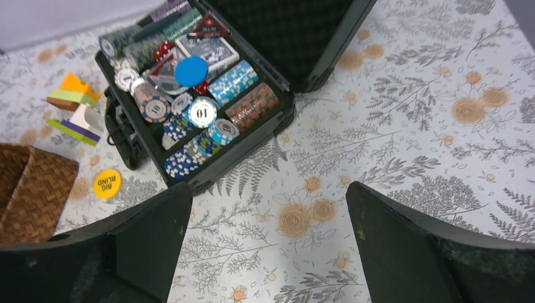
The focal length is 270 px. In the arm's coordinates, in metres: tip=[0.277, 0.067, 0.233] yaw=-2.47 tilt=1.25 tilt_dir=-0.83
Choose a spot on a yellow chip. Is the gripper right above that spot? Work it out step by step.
Yellow chip: pixel (108, 182)
Spot straight below the gripper: (307, 229)
Error right in the image ≈ -0.318 m
Error up in the image ≈ 0.080 m
Image right, in the arm's axes = (cos(yaw), sin(yaw)) = (cos(-2.47), sin(-2.47)) = (-0.783, -0.622)
Image up, in the arm's axes = (-sin(yaw), cos(yaw)) = (0.622, -0.783)
Move = error right × image right + error up × image up = -0.318 × (-0.783, -0.622) + 0.080 × (0.622, -0.783) = (0.299, 0.135) m
New position = tip + move = (0.277, 0.067) + (0.299, 0.135) = (0.576, 0.202) m
Distance to move = √(0.299² + 0.135²) = 0.328 m
Lined up (within 0.02 m)? 0.328 ≥ 0.02, so no
